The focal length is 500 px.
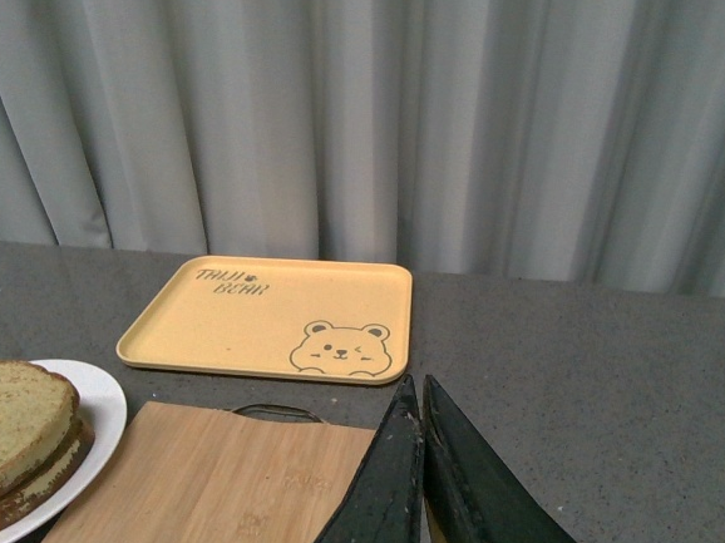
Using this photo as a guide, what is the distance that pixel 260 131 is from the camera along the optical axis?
0.61 metres

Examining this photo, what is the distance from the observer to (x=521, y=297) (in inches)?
25.26

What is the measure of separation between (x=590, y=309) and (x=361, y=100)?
0.38 metres

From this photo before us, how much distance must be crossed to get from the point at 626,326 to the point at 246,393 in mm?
439

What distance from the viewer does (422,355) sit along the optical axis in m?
0.54

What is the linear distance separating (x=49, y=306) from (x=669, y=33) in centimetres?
79.6

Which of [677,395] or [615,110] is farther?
[615,110]

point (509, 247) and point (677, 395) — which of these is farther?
point (509, 247)

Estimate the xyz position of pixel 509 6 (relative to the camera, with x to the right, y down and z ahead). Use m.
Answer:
(0.161, -0.290, 0.545)

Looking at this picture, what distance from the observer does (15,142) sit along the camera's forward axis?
68.5 cm

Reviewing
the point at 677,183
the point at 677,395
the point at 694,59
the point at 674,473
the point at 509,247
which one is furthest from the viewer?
the point at 509,247

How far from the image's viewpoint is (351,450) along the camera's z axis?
0.40 metres

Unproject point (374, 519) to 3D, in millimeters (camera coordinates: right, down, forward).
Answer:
(2, 32, 63)

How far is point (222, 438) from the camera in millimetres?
416

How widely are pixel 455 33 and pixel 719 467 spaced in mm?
497

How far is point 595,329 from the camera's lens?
1.899 ft

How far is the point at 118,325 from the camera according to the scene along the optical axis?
0.59 meters

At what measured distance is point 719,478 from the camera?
39.8 cm

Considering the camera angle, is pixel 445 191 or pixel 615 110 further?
pixel 445 191

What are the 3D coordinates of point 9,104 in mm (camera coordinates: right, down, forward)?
(-448, -212, 630)

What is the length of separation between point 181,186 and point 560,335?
520mm

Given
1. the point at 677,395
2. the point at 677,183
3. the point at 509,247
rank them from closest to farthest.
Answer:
the point at 677,395 < the point at 677,183 < the point at 509,247

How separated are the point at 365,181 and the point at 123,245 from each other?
394mm
